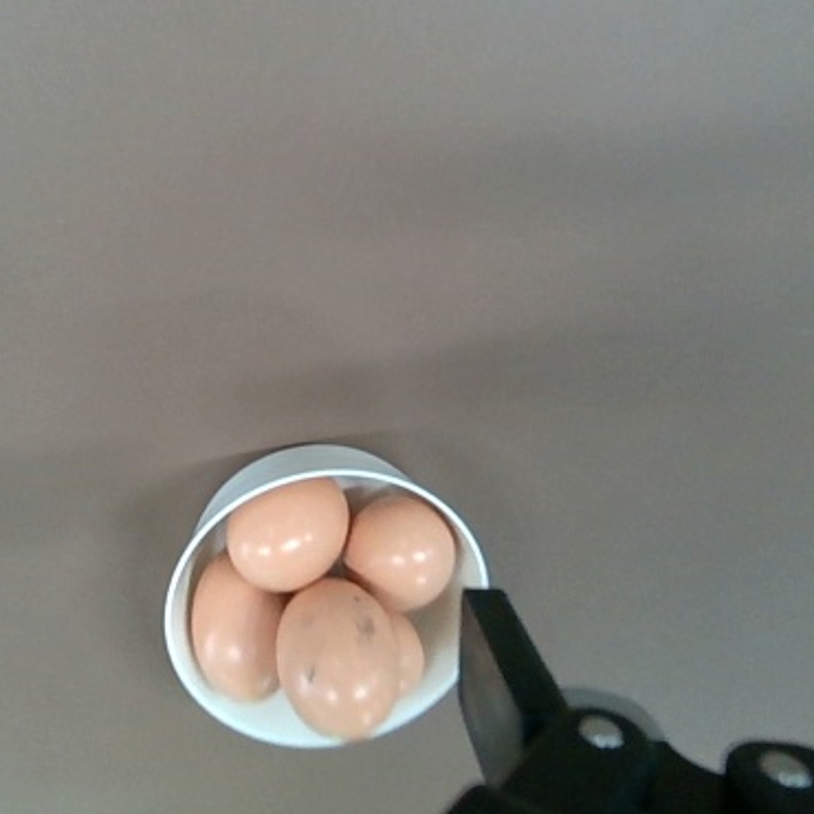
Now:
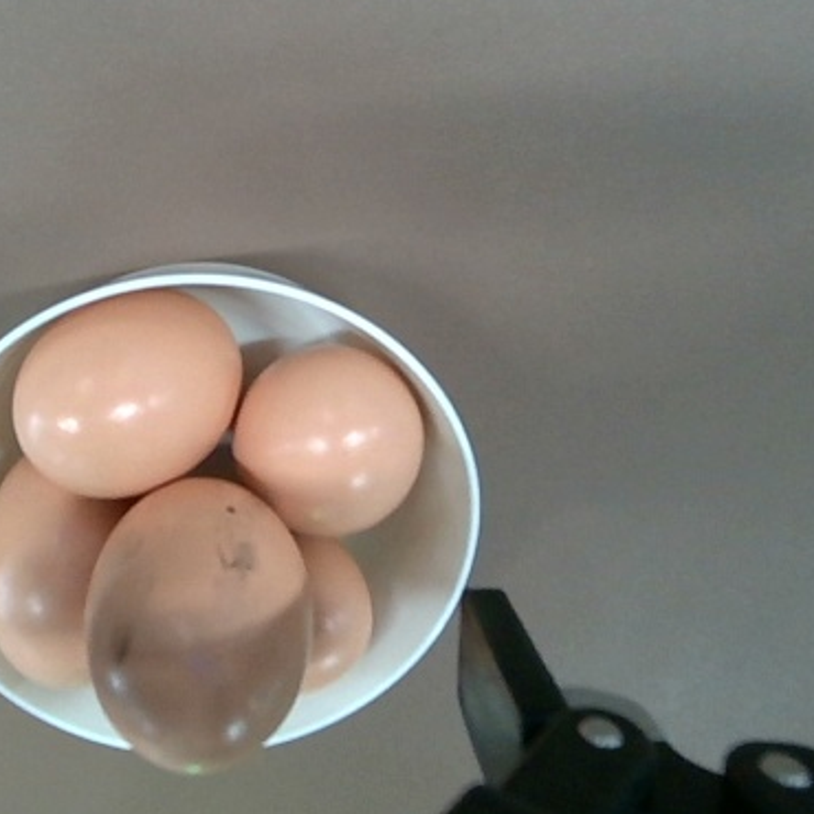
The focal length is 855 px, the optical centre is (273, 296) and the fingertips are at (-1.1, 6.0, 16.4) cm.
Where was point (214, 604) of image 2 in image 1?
[357, 651]
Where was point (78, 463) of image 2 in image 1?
[268, 573]
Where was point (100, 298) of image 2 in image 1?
[284, 485]
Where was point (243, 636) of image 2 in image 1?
[372, 669]
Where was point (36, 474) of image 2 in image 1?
[238, 578]
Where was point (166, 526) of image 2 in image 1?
[324, 608]
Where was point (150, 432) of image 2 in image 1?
[306, 554]
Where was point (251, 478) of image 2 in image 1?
[360, 579]
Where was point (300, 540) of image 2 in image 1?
[389, 614]
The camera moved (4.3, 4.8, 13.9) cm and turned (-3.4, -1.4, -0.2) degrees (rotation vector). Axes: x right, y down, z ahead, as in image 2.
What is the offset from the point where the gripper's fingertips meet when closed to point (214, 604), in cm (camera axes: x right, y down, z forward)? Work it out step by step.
Same point in image 1: (357, 651)
Lens distortion: small
Without the rotation = (357, 651) rotated by (3.4, 1.4, 0.2) degrees = (375, 594)
Disparity in x = 375 - 214 = 161 px
Pixels from centre = 375 - 273 = 102 px
Depth = (focal length × move right - pixels from centre × move ahead) / disparity = (855 × 4.3 - 102 × 13.9) / 161 = (3676.5 - 1417.8) / 161 = 2258.7 / 161 = 14.0 cm
Right of the camera = (x - centre x) × depth / focal length = (214 - 273) × 14.0 / 855 = -1.0 cm
Down from the camera = (y - centre y) × depth / focal length = (604 - 296) × 14.0 / 855 = 5.0 cm
From the fingertips = (right, down, depth) - fingertips = (-1.0, 5.0, 14.0) - (-1.1, 6.0, 16.4) = (0.1, -1.0, -2.4) cm
Would the fingertips close on that exact spot? maybe
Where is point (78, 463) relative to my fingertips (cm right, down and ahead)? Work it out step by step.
Same point in image 1: (268, 573)
Lens distortion: small
Without the rotation = (268, 573) rotated by (3.4, 1.4, 0.2) degrees = (288, 518)
Disparity in x = 288 - 78 = 210 px
Pixels from centre = 288 - 273 = 15 px
Depth = (focal length × move right - pixels from centre × move ahead) / disparity = (855 × 4.3 - 15 × 13.9) / 210 = (3676.5 - 208.5) / 210 = 3468 / 210 = 16.5 cm
Right of the camera = (x - centre x) × depth / focal length = (78 - 273) × 16.5 / 855 = -3.8 cm
Down from the camera = (y - centre y) × depth / focal length = (463 - 296) × 16.5 / 855 = 3.2 cm
From the fingertips = (right, down, depth) - fingertips = (-3.8, 3.2, 16.5) - (-1.1, 6.0, 16.4) = (-2.7, -2.8, 0.1) cm
Would the fingertips close on that exact spot? no
